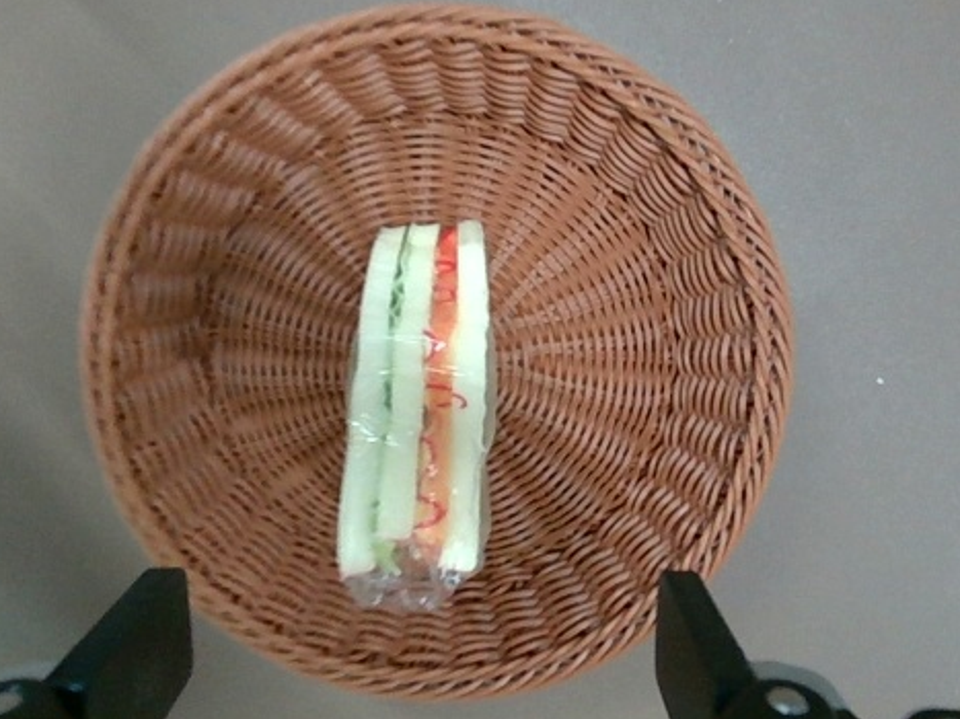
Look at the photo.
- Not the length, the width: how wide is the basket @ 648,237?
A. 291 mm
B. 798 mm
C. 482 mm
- A. 291 mm
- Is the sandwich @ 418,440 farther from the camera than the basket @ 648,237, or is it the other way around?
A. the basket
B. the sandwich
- A. the basket
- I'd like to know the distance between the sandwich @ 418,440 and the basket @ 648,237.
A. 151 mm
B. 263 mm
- A. 151 mm
